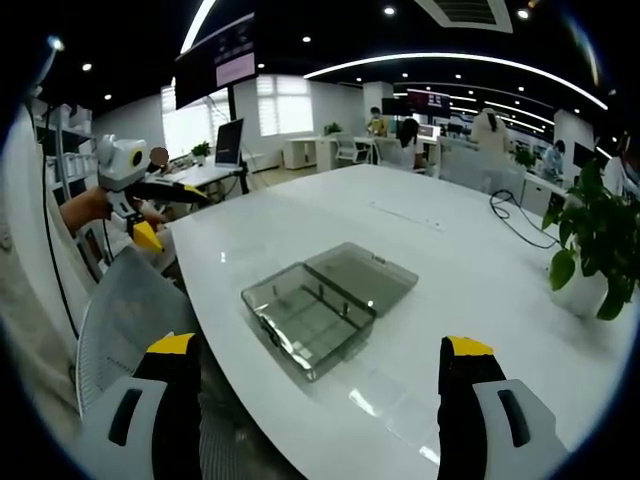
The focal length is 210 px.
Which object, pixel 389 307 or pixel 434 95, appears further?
pixel 434 95

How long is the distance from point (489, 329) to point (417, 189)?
709 millimetres

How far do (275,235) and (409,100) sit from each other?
276.8 centimetres

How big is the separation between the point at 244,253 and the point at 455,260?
477 mm

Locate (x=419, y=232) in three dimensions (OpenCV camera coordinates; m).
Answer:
(0.255, -0.031, 0.505)

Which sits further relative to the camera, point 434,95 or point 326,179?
point 434,95

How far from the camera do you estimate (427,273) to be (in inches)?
14.55

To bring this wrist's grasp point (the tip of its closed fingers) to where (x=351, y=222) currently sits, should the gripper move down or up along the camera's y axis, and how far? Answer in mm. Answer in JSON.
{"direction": "up", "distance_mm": 122}

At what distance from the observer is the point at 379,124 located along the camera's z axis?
3785mm

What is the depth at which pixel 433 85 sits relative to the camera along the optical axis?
3.985 m

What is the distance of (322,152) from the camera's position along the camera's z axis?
3876mm

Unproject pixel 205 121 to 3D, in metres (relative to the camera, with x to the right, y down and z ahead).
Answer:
(-2.526, -2.696, 3.552)

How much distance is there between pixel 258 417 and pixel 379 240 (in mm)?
427

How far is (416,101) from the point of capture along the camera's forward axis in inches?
82.32

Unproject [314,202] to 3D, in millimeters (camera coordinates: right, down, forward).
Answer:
(-22, -146, 724)

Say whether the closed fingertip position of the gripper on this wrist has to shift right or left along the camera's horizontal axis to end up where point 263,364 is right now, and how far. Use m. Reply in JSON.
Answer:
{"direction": "left", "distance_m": 0.079}

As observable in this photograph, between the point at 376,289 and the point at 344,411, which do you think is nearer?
the point at 344,411

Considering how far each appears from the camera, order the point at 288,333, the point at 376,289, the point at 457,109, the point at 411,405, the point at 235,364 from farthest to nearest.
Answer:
1. the point at 457,109
2. the point at 376,289
3. the point at 288,333
4. the point at 235,364
5. the point at 411,405

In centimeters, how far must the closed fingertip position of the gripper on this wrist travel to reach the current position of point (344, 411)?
13.7

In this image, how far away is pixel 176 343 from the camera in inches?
3.19

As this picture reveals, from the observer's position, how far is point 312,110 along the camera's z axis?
4920 mm

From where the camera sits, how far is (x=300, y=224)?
57.9cm

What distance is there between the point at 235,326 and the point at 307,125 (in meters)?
5.764

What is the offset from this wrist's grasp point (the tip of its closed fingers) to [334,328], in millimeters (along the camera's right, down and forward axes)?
(15, 58, 159)

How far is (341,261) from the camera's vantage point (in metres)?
0.381

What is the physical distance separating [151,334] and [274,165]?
5.235 meters

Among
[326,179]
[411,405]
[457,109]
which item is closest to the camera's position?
[411,405]
